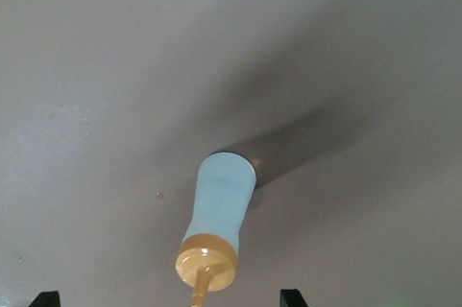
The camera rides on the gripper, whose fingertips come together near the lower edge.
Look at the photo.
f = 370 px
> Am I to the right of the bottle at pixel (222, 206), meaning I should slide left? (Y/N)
N.
